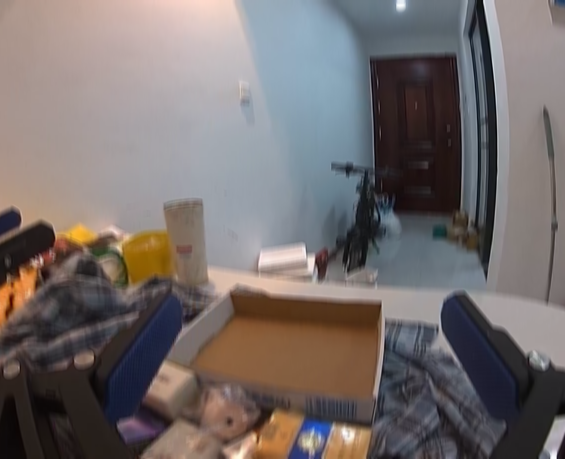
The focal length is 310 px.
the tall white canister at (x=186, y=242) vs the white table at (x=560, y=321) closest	The white table
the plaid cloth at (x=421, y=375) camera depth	0.284 m
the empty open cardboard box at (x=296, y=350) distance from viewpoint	0.383 m
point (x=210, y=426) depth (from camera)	0.239 m
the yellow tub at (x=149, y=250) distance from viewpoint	0.591 m
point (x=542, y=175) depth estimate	1.030 m
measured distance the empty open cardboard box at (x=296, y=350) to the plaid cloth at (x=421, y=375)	0.164 m
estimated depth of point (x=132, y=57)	0.841 m
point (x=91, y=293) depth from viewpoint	0.409 m
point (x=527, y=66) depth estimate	0.930 m
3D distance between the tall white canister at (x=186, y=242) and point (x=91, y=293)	0.223 m
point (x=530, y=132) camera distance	1.017 m
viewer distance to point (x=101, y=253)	0.661 m
